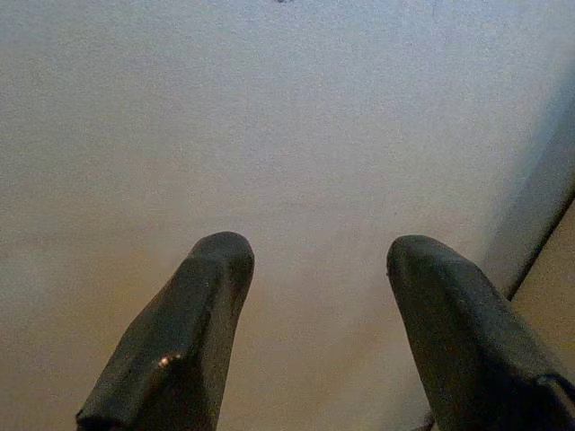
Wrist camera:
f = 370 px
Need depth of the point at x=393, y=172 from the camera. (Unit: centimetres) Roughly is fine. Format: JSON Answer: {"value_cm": 33}
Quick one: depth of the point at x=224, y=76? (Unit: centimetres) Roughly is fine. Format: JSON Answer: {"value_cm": 24}
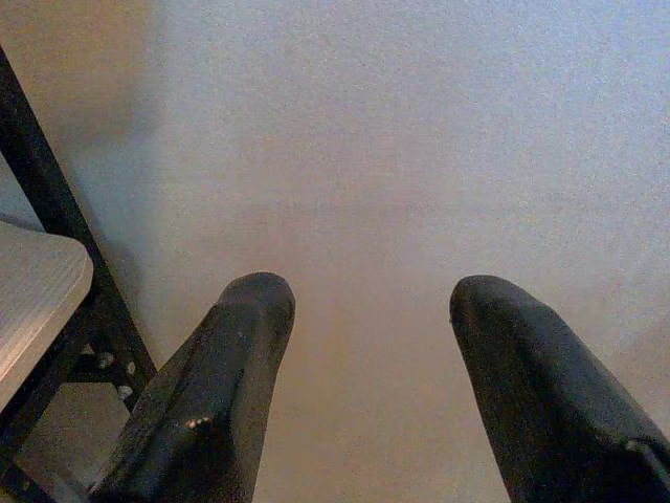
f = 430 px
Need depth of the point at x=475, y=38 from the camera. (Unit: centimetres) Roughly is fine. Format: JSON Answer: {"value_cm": 25}
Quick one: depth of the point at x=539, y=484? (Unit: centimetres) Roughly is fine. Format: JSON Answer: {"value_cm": 6}
